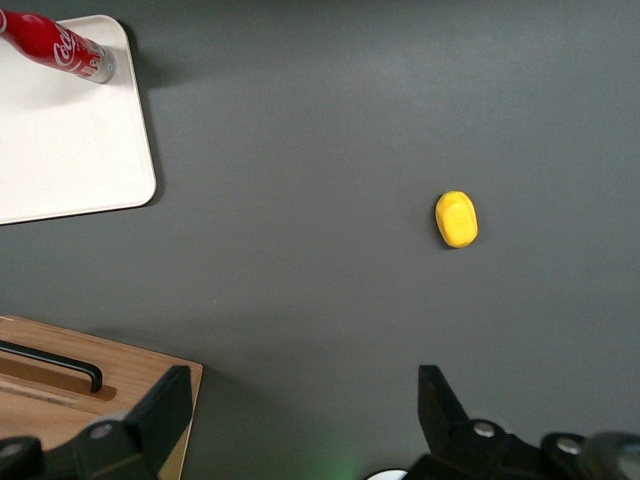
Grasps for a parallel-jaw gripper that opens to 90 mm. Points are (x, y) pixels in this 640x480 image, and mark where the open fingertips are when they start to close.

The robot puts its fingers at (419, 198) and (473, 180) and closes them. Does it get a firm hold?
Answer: No

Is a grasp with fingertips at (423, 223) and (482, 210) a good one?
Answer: Yes

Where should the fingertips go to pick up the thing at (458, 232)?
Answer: [[429, 225], [477, 211]]

